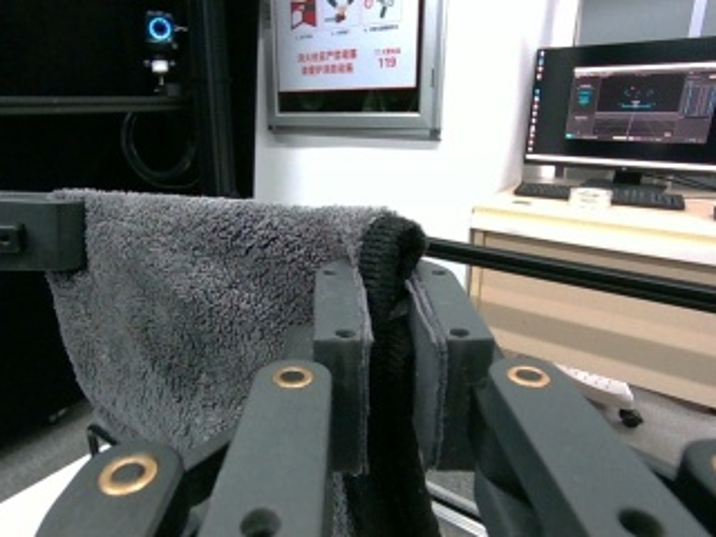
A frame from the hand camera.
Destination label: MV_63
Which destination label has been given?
MV_63
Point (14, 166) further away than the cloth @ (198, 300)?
Yes.
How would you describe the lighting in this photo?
Bright indoor lighting, with a dark area at left
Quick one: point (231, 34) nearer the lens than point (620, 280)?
No.
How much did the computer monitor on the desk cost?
The photo can't tell us the monitor's price.
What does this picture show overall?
A dark robot gripper pinches the edge of a grey fluffy towel hanging over a black bar, with a wall poster and a computer monitor on a desk in the background.
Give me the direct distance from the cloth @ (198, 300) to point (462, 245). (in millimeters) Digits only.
965
